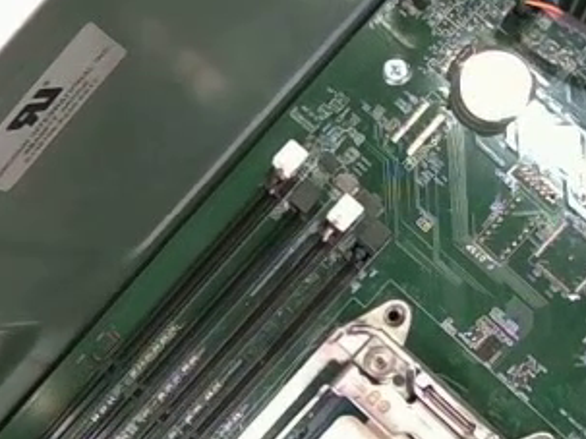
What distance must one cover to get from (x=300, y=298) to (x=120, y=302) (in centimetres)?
5.3

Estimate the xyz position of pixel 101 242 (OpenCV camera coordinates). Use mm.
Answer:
(-46, 6, 187)

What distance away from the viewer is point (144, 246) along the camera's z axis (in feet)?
0.712

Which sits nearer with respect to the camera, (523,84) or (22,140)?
(22,140)

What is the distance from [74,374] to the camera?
8.70 inches

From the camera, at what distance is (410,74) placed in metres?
0.222

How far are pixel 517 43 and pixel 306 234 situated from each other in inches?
3.21

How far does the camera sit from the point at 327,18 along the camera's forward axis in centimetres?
20.5

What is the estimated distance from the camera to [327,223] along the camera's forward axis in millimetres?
208

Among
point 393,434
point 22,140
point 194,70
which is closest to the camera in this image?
point 22,140

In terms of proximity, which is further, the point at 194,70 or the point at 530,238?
the point at 530,238

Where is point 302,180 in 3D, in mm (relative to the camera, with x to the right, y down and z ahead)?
(3, -10, 201)

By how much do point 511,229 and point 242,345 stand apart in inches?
3.28

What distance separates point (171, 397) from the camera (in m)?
0.217

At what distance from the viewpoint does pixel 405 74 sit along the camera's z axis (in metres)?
0.221

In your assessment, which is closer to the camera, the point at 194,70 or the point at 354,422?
the point at 194,70

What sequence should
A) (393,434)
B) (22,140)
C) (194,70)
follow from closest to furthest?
(22,140), (194,70), (393,434)

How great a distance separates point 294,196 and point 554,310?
81mm

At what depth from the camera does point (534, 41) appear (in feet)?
0.724

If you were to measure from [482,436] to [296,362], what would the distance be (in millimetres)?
56

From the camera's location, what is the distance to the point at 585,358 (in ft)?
0.692

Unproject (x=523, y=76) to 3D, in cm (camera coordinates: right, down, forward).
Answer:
(6.4, -3.9, 21.4)
